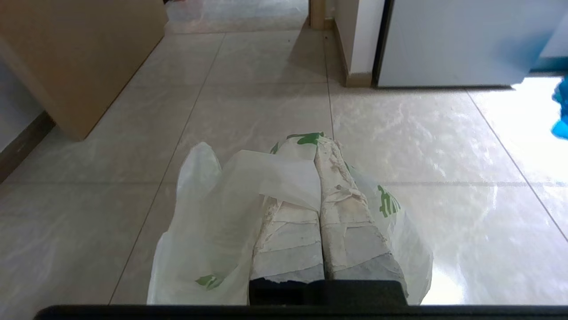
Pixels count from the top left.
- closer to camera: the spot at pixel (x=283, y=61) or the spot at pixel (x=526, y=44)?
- The spot at pixel (x=526, y=44), I think.
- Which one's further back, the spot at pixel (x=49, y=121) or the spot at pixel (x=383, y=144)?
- It would be the spot at pixel (x=49, y=121).
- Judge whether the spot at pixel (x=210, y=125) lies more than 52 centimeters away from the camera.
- Yes
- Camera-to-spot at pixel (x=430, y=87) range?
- Roughly 128.7 centimeters from the viewpoint.
